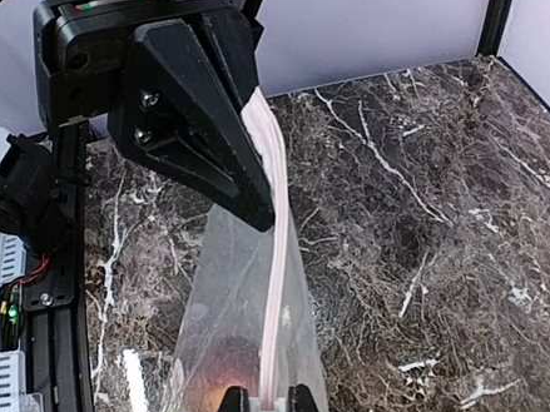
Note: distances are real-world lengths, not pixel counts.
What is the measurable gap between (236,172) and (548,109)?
64.7 cm

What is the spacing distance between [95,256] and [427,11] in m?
0.611

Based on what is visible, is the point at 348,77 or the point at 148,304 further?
the point at 348,77

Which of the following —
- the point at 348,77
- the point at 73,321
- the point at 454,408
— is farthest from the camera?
the point at 348,77

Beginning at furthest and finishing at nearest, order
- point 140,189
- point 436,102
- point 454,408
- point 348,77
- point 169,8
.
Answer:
1. point 348,77
2. point 436,102
3. point 140,189
4. point 454,408
5. point 169,8

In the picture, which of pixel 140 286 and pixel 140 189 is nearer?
pixel 140 286

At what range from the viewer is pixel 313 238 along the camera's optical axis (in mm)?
474

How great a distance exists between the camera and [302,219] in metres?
0.490

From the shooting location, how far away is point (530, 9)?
1.885 ft

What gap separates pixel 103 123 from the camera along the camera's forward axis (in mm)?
626

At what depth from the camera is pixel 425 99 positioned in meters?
0.602

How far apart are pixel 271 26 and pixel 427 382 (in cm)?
48.9

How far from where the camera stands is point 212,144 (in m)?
0.143

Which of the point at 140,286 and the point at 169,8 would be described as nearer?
the point at 169,8

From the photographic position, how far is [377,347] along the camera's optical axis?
0.396m

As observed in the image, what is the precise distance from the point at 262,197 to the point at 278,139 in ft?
0.066

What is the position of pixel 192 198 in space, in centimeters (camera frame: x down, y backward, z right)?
(-0.9, -51.5, -10.0)

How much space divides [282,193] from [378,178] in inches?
15.76

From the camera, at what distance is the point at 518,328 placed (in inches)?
15.38

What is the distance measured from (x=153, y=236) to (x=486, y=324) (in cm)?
38.2

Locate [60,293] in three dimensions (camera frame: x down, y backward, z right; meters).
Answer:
(0.101, -0.437, -0.241)

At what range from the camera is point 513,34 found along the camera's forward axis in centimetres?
64.0

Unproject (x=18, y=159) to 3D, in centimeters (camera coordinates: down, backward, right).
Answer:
(-4.5, -38.1, -26.1)
